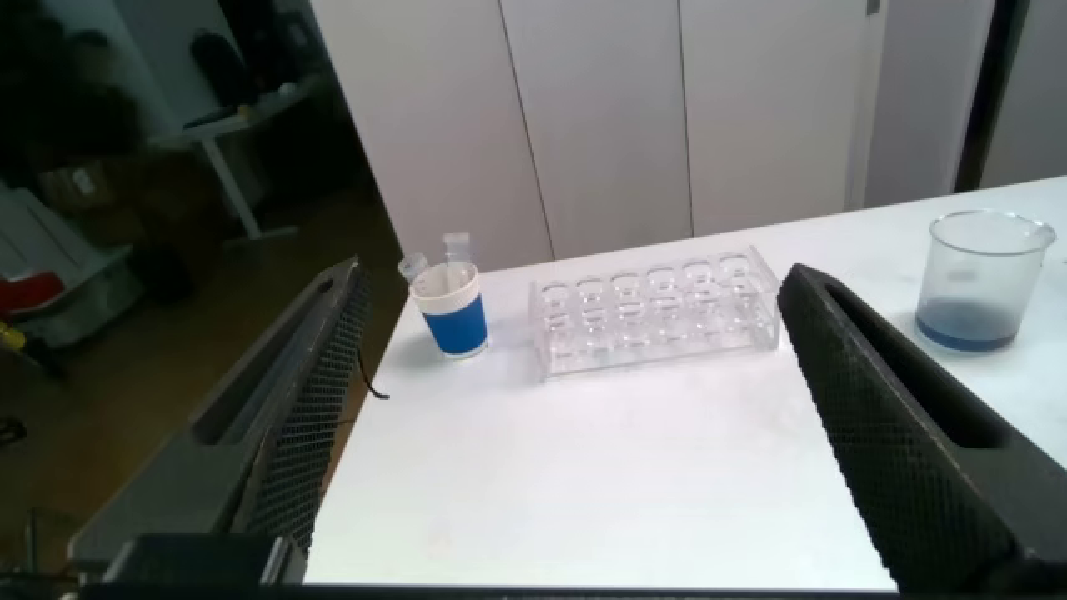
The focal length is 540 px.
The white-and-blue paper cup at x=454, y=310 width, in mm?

63 millimeters.

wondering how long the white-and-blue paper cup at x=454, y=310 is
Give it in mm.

107 millimeters.

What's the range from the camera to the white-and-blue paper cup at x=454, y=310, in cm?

57.6 centimeters.

